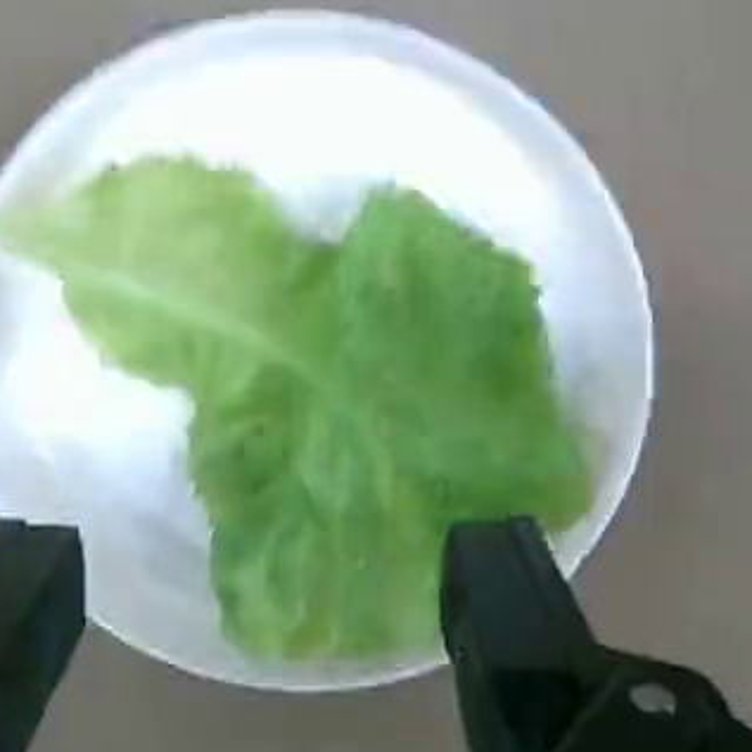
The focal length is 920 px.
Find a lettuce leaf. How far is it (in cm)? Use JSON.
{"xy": [364, 376], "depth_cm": 24.5}
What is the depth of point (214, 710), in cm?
28.2
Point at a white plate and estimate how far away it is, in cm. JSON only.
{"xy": [328, 103], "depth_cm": 24.1}
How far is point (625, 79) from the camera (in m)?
0.246
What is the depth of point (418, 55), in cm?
23.4
